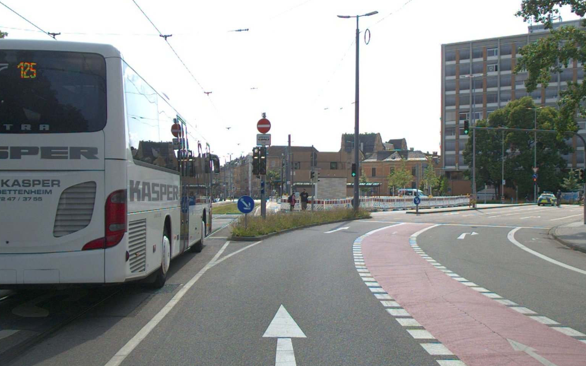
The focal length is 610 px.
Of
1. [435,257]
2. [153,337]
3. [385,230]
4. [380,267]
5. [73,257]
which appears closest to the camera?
[153,337]

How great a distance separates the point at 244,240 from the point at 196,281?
9221 mm

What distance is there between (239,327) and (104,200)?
6.84 ft

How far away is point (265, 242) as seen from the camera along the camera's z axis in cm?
2035

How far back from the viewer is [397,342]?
6.46 metres

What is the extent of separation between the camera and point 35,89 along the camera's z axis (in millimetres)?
8676

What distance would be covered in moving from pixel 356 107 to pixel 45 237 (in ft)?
107

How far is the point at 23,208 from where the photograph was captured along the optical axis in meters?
6.94

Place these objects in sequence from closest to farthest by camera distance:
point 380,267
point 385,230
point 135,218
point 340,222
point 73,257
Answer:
point 73,257, point 135,218, point 380,267, point 385,230, point 340,222

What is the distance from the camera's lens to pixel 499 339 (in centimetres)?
671

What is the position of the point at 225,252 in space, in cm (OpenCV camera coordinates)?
(-180, 178, 1646)

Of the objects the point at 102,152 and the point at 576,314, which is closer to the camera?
the point at 102,152

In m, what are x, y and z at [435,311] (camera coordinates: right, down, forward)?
(1.97, 1.70, 8.42)

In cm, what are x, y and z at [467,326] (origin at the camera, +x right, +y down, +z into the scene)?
(210, 165, 733)

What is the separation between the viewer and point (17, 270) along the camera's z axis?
22.7 ft

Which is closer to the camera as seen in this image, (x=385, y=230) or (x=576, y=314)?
(x=576, y=314)

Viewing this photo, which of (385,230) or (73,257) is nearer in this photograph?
(73,257)

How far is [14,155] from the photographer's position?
6.95 metres

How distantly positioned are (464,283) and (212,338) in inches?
241

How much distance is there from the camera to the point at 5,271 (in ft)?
22.8

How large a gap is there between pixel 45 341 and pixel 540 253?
1516cm

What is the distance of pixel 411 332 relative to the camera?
273 inches

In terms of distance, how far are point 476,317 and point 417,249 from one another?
35.1 feet
